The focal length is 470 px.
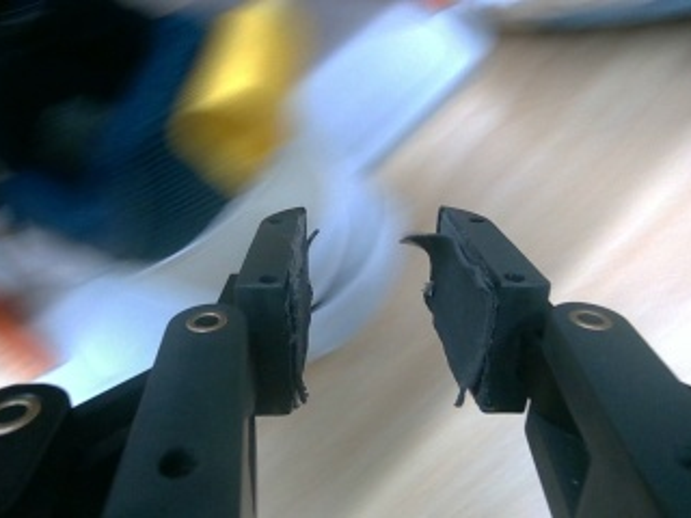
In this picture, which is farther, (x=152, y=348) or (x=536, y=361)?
(x=152, y=348)

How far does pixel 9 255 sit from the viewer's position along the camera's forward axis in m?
0.21

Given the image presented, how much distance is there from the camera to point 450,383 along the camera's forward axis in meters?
0.17

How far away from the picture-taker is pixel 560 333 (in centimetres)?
7.2

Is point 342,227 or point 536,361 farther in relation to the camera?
point 342,227

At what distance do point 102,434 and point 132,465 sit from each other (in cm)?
1.9

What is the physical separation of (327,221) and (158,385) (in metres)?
0.12

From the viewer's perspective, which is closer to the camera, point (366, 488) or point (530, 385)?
point (530, 385)

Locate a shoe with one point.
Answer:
(152,139)

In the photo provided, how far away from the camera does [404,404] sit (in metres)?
0.17

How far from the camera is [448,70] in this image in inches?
8.32

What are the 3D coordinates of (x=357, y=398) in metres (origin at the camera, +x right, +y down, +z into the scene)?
(0.004, 0.051, 0.172)

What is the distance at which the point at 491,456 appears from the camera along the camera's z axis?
0.16 m

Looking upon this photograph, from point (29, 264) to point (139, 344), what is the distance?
7.1cm

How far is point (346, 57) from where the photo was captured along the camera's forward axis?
22.3cm

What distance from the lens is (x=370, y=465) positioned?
0.16 meters

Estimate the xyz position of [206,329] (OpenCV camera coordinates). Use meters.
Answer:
(-0.022, 0.011, 0.074)

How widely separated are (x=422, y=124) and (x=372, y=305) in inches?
3.40
